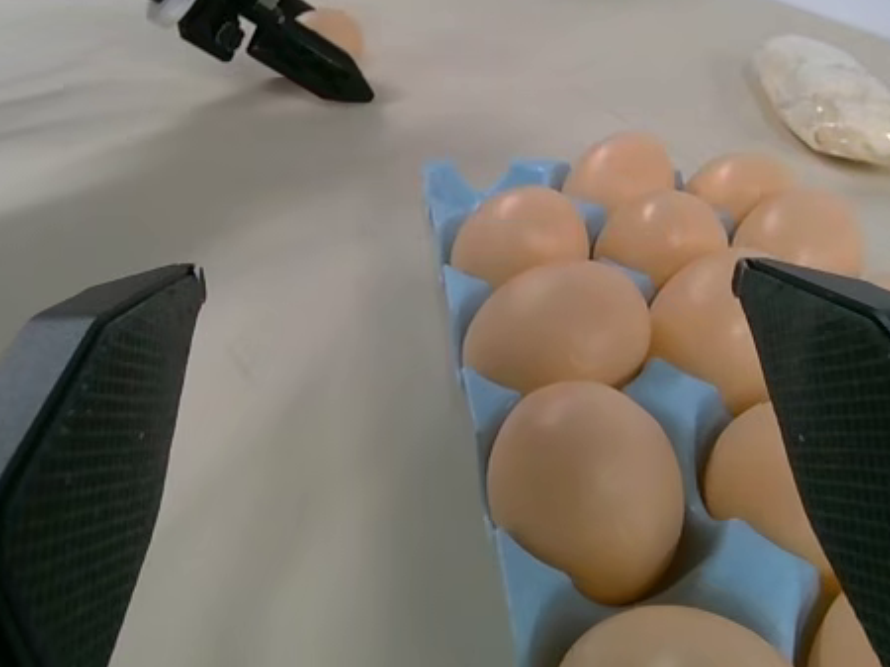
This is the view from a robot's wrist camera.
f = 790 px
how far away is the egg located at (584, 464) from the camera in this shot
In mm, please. Estimated at 161mm.
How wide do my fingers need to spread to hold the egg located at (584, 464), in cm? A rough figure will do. The egg located at (584, 464): about 4cm.
